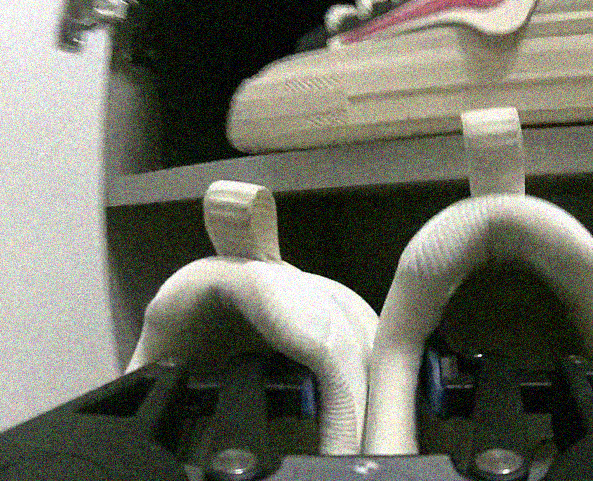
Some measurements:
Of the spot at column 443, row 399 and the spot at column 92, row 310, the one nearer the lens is the spot at column 443, row 399.
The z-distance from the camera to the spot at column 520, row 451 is 56mm.
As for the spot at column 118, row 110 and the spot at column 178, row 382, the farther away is the spot at column 118, row 110.
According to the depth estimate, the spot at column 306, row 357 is 92mm from the camera.
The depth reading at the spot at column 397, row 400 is 92mm.
